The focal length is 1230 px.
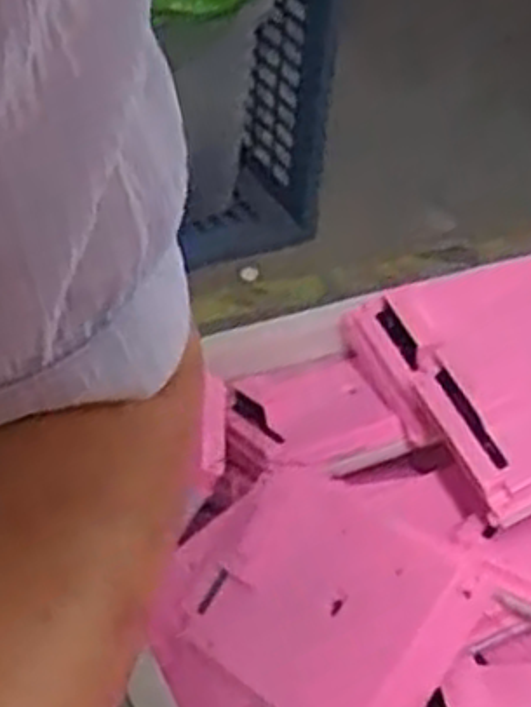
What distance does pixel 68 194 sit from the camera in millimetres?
279

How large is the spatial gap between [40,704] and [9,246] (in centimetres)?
10.8

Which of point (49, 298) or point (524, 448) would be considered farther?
point (524, 448)

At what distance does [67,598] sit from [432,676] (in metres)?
0.38

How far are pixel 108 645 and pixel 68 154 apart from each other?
12.3 cm

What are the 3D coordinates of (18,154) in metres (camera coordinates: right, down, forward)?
(-0.054, -0.043, 0.276)

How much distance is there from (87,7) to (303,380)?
671 millimetres

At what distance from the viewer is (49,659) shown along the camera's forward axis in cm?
29.4

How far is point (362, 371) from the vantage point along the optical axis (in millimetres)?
883

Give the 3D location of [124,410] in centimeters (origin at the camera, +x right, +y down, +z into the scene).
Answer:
(-4.0, 1.6, 34.8)

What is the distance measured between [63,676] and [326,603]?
39.2 cm

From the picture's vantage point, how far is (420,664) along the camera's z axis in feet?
2.11

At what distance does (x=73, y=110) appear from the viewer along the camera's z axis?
0.27 meters

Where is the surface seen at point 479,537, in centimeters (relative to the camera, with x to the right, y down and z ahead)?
(13.0, 11.2, 74.6)

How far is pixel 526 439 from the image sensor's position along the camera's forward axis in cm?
70.1

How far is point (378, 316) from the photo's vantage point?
0.86 m

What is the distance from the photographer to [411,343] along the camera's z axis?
2.697 ft

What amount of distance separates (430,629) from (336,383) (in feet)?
0.95

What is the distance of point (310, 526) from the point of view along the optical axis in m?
0.69
